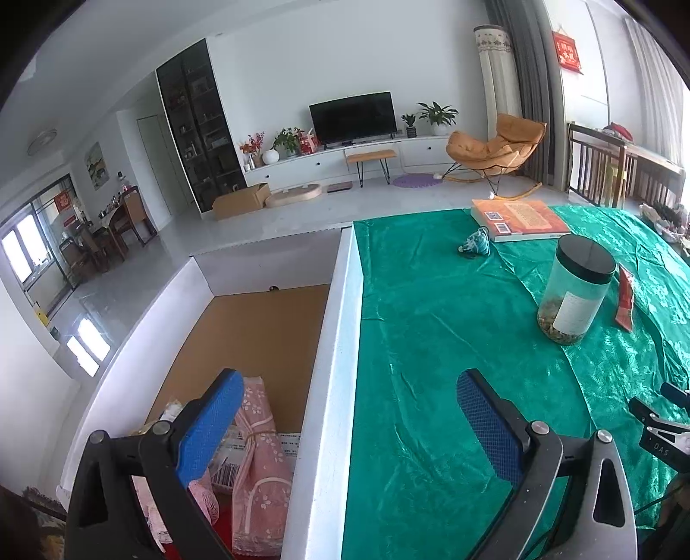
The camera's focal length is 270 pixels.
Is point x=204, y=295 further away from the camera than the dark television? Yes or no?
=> No.
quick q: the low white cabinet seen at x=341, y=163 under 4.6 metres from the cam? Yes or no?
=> Yes.
